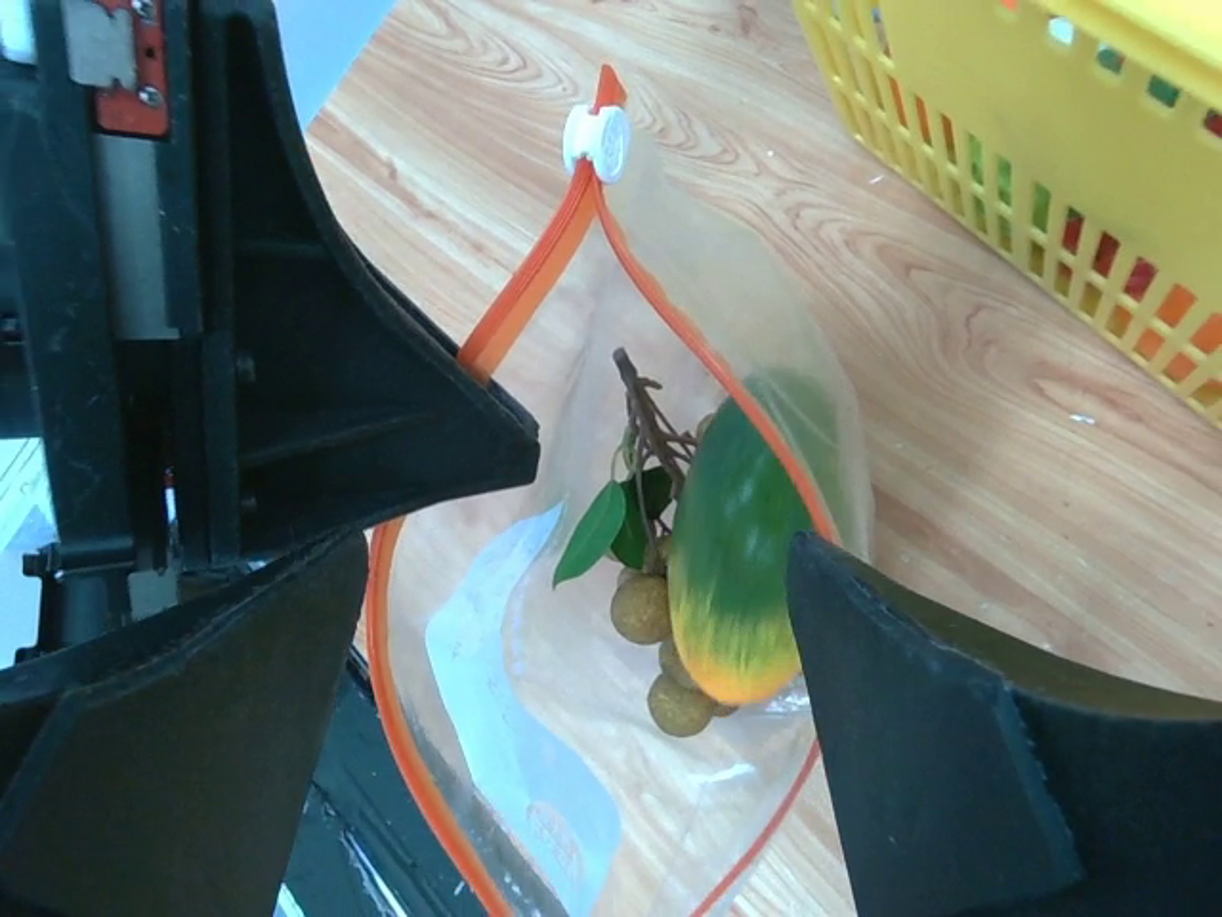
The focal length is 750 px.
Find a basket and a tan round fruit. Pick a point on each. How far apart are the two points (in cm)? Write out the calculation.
Basket: pixel (1058, 128), depth ≈ 23.2 cm
Tan round fruit: pixel (642, 602), depth ≈ 27.9 cm
Gap across the image ≈ 20.4 cm
Depth gap = 27.9 - 23.2 = 4.7 cm
Distance = √(gap across the image² + depth gap²) = √(20.4² + 4.7²) = 20.9 cm
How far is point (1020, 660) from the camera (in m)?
0.084
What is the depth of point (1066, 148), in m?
0.238
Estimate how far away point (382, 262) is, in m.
0.536
